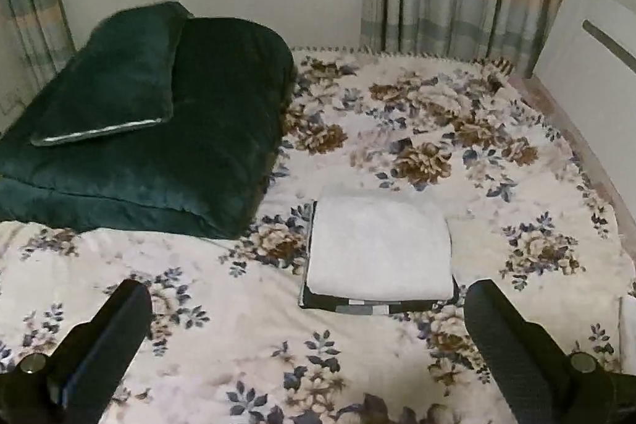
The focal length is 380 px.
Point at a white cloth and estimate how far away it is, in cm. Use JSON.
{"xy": [377, 246], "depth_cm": 63.4}
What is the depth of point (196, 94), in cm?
89.8
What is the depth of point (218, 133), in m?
0.815
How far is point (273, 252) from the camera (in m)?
0.756
